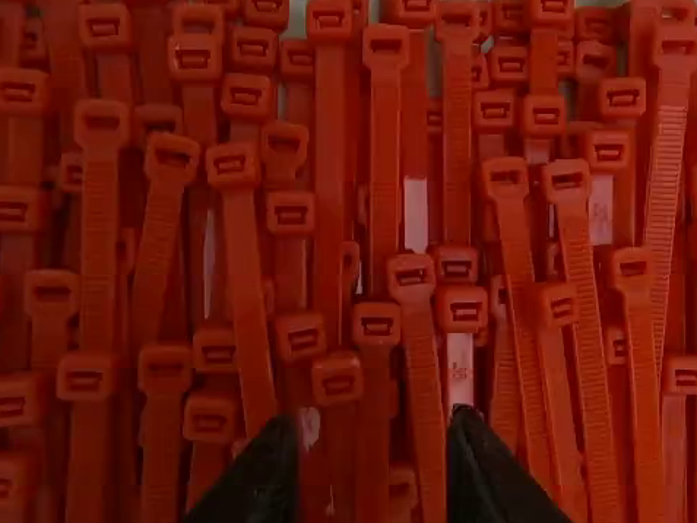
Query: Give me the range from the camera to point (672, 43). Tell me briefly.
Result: Approximately 110 mm.
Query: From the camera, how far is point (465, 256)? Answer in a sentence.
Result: I'd say 113 mm.
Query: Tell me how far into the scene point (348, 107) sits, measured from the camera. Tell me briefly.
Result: Around 113 mm.
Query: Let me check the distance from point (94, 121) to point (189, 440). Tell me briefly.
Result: Roughly 61 mm.
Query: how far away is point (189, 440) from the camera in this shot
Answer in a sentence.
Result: It's about 107 mm away.
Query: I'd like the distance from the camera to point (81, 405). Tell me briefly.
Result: About 103 mm from the camera.
